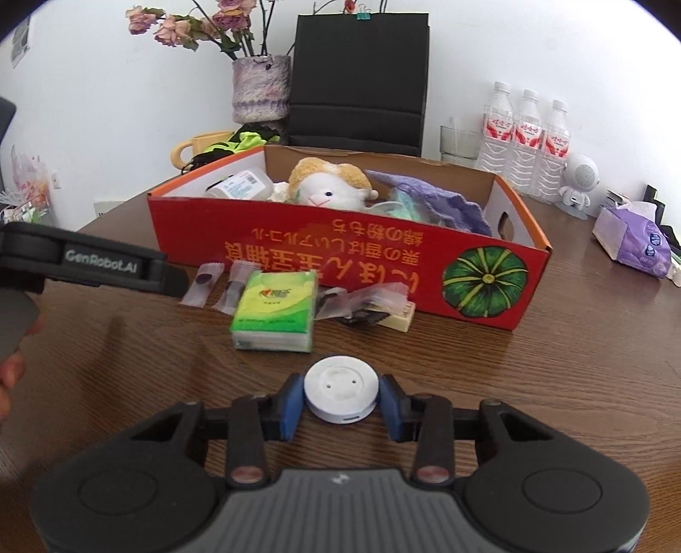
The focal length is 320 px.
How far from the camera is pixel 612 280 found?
300 mm

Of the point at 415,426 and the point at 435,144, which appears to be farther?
the point at 435,144

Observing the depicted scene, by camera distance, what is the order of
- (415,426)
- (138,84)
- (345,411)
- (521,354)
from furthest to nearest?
(138,84), (521,354), (345,411), (415,426)

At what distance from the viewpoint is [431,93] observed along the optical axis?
521mm

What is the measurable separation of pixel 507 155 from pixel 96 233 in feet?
2.36

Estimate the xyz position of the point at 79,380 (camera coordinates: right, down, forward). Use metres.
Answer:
(-0.182, 0.051, 0.158)

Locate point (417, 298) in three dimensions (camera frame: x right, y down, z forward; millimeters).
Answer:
(54, -6, 222)

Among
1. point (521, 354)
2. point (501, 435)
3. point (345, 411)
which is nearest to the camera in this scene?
point (501, 435)

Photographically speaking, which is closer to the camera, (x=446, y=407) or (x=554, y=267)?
(x=446, y=407)

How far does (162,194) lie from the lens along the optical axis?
249mm

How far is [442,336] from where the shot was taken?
0.21 meters

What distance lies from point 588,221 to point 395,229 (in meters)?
0.58

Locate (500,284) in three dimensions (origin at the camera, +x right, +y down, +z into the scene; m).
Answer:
(0.107, -0.015, 0.195)

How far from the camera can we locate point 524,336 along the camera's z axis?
21.3 cm

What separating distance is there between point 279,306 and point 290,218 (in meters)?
0.06

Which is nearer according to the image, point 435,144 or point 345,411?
point 345,411

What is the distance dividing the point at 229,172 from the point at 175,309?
0.675 ft

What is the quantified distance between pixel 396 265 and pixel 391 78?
1.419 ft

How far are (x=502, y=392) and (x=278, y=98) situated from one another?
2.049 ft

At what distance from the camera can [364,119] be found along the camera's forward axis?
0.49 m

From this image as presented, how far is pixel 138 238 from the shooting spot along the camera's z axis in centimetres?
32.5

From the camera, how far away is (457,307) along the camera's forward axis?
21.7cm

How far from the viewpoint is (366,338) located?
20.7cm
